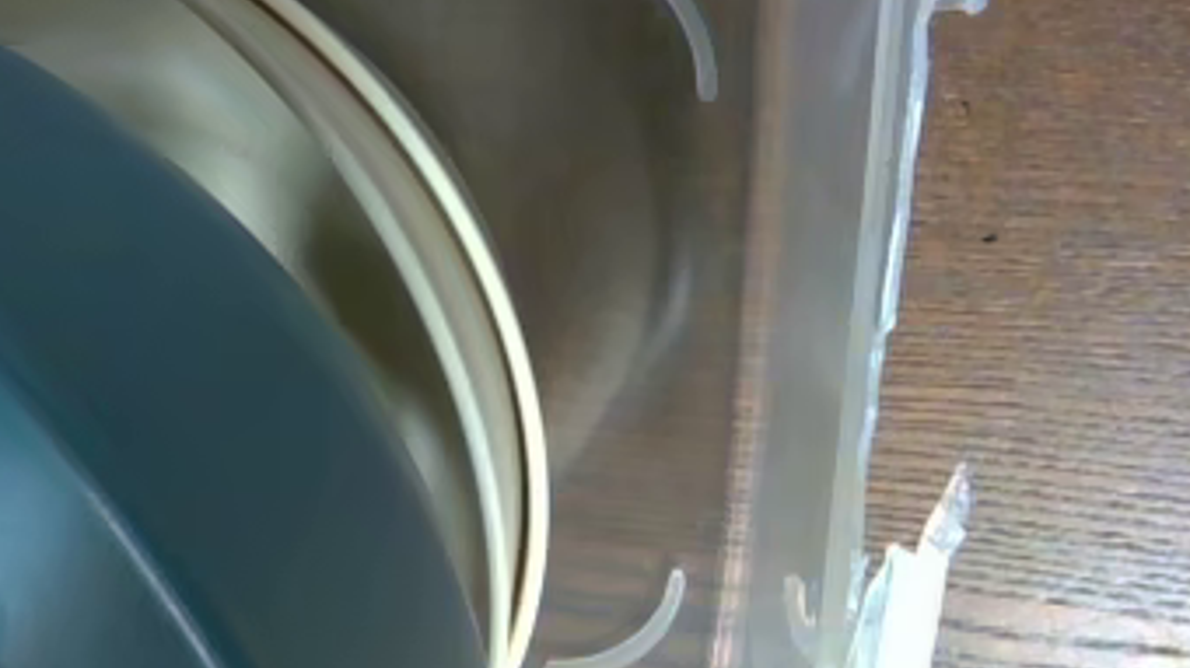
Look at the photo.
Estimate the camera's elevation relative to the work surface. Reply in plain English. It's 20 centimeters up.
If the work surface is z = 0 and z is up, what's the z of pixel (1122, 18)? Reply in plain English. It's 0 centimeters up.
